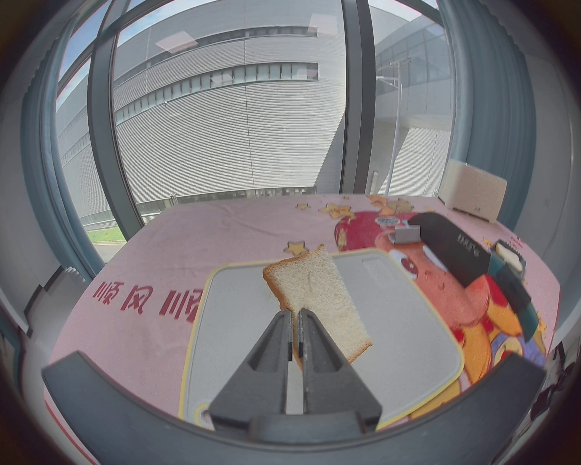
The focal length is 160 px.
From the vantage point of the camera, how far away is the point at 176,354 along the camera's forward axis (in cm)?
10.5

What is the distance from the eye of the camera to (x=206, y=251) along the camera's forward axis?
0.780 ft

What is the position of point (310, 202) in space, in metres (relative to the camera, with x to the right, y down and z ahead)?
(0.050, -0.078, 0.400)

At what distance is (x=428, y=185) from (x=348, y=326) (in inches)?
44.54

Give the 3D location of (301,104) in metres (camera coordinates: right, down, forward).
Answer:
(0.047, -0.570, 0.585)

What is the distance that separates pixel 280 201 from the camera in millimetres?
415

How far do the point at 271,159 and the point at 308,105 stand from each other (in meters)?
0.30

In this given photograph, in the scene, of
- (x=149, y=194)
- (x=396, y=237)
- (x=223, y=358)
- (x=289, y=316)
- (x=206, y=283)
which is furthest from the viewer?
(x=149, y=194)

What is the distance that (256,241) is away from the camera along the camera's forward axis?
0.852ft

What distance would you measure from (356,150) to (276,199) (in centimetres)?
49.4

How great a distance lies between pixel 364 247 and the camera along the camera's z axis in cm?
23.9

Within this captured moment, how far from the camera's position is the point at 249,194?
0.82m

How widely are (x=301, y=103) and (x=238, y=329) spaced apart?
81.0cm

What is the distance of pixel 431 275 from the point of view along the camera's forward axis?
0.582 feet

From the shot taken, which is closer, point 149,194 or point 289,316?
point 289,316

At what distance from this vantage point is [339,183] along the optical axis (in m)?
0.80

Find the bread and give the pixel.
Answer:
(317, 294)

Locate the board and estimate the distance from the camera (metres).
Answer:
(400, 327), 0.122 metres

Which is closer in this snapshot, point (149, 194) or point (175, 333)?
point (175, 333)
